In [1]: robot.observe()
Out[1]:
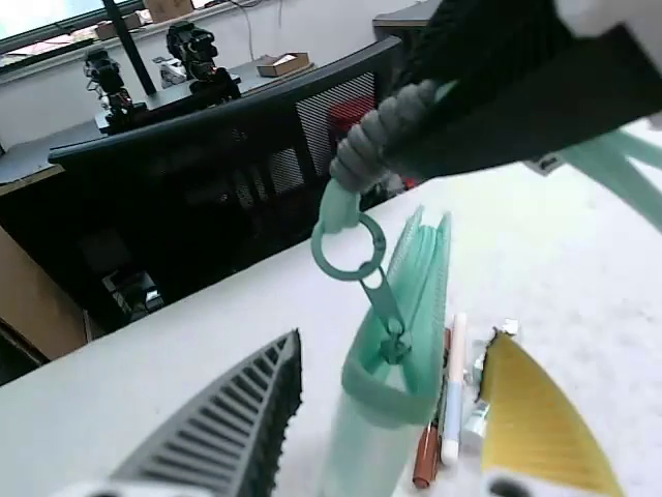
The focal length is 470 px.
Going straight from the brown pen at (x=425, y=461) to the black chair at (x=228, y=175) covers 20.9 inches.
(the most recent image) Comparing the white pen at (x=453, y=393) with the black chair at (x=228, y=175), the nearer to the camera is the white pen.
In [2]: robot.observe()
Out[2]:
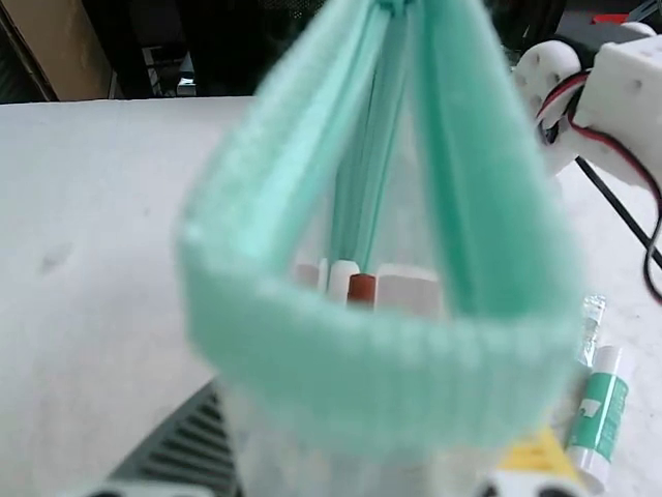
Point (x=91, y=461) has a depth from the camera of 8.7 inches.
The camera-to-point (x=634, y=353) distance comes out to 11.1 inches.
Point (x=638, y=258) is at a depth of 13.0 inches.
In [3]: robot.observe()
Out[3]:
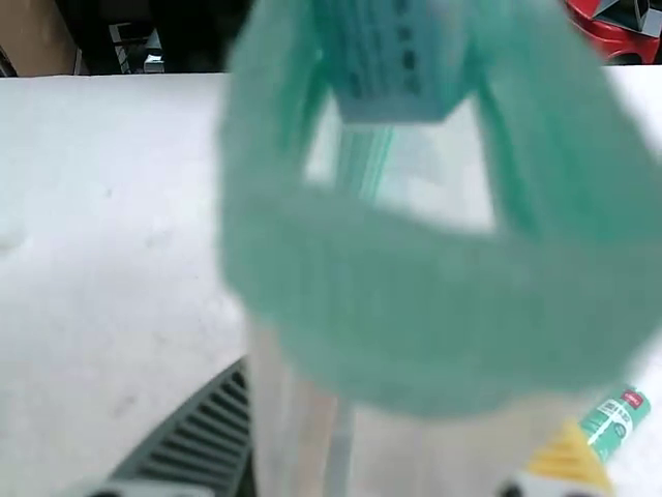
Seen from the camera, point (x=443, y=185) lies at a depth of 16.0 inches.
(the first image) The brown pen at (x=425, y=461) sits 11.5 inches from the camera.
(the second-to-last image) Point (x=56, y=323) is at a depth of 10.3 inches.
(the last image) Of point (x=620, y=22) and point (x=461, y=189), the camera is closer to point (x=461, y=189).
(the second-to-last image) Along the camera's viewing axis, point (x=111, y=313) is 10.6 inches out.
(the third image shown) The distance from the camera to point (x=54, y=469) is 8.7 inches.
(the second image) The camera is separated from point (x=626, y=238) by 13.5 inches.
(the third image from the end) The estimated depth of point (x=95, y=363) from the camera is 17.6 inches.
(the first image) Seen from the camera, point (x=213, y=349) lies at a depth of 16.9 inches.
